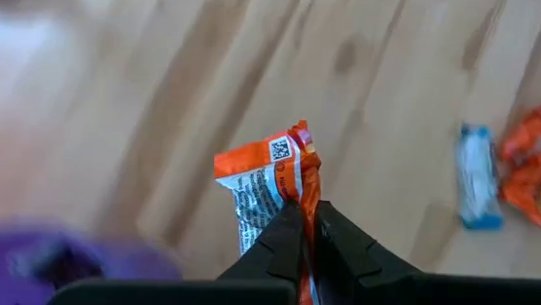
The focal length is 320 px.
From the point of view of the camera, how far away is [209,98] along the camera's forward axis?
30.0cm

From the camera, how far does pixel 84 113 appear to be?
30.3 cm

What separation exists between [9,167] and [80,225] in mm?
91

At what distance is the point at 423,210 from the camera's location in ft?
0.89

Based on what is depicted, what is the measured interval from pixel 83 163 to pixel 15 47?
5.58 inches

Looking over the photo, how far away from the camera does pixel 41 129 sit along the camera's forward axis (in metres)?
0.30

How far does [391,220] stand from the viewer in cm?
27.0

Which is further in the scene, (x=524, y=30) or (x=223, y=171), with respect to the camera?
(x=524, y=30)

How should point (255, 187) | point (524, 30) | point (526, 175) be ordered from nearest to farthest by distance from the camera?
1. point (255, 187)
2. point (526, 175)
3. point (524, 30)

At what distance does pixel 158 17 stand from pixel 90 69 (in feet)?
0.28

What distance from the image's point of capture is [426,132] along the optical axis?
0.28m

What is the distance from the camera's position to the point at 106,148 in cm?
29.6

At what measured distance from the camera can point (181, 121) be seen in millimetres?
297

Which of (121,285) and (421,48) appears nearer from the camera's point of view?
(121,285)

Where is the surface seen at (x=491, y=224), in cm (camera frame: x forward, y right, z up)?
(25.5, 18.6, -6.0)

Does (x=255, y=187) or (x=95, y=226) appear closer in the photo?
(x=255, y=187)

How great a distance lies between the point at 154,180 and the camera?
288 millimetres

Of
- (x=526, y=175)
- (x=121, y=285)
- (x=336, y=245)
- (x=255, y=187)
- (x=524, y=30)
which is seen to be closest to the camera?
(x=121, y=285)

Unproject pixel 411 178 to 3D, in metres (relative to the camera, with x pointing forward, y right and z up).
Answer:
(0.276, 0.125, -0.023)

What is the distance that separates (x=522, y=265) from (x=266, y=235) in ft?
0.95

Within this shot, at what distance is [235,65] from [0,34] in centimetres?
24.0

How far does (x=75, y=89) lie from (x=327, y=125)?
244mm

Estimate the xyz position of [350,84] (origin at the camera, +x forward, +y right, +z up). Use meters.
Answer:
(0.295, 0.075, 0.064)
